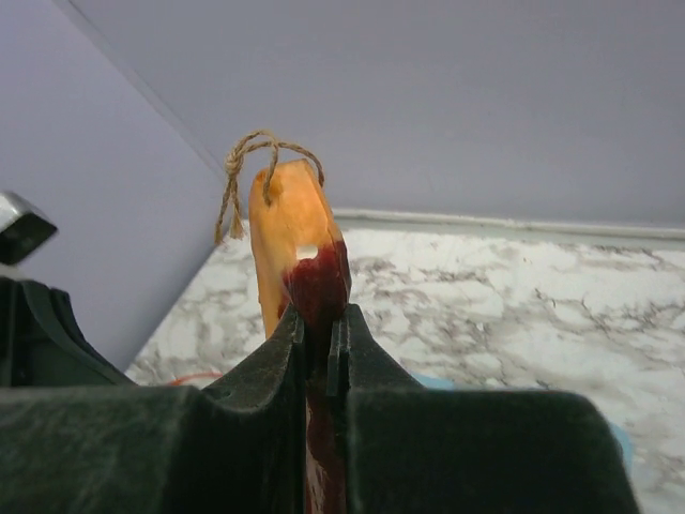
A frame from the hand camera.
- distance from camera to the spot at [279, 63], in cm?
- Approx. 59 centimetres.
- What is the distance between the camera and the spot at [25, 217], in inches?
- Approx. 11 inches.
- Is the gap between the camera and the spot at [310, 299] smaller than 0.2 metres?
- Yes.
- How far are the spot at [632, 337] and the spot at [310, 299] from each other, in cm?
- Approx. 45 centimetres.
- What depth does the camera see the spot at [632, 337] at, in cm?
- Approx. 44 centimetres.
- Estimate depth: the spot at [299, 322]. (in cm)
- Approx. 12 centimetres.
